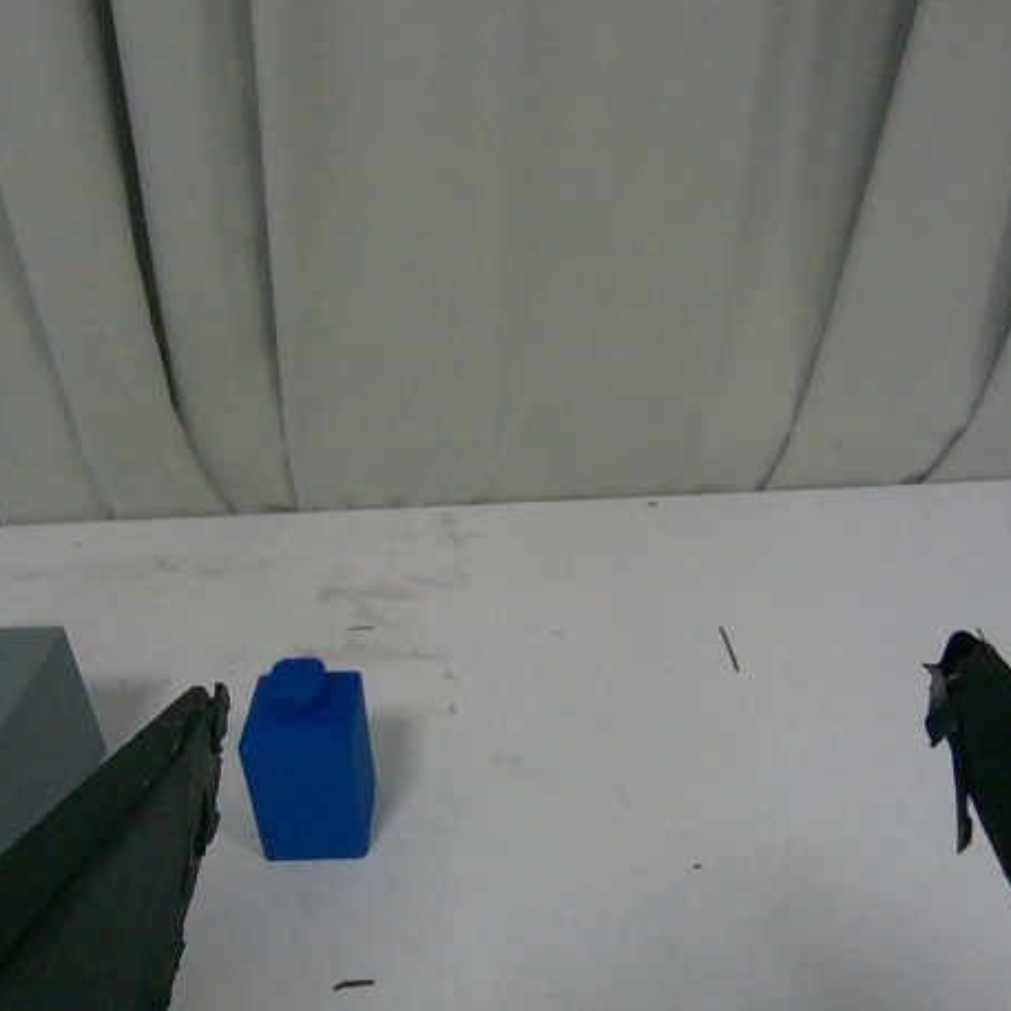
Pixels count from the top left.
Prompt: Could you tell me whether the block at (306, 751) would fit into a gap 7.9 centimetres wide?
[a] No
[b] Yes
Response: [b] Yes

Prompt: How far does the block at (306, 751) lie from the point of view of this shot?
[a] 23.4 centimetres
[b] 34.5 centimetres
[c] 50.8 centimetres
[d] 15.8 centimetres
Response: [b] 34.5 centimetres

